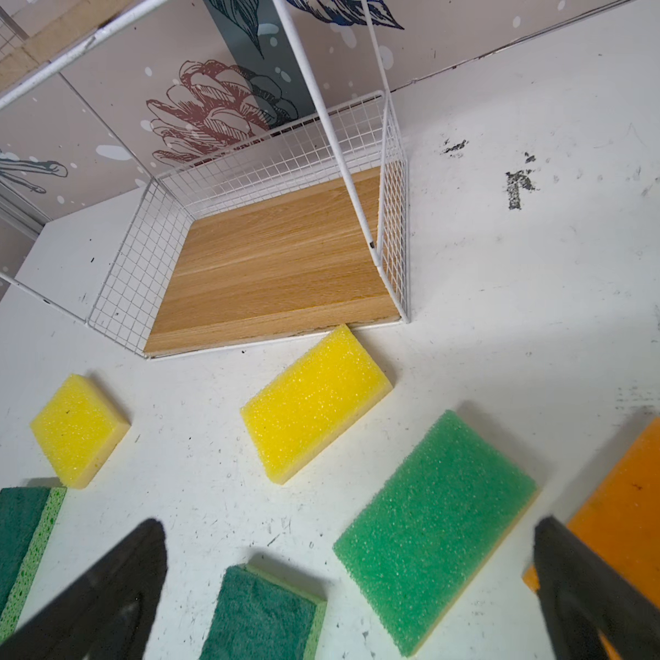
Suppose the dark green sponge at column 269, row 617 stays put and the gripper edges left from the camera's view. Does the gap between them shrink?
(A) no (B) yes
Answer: B
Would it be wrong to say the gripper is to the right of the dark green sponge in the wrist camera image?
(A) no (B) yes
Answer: A
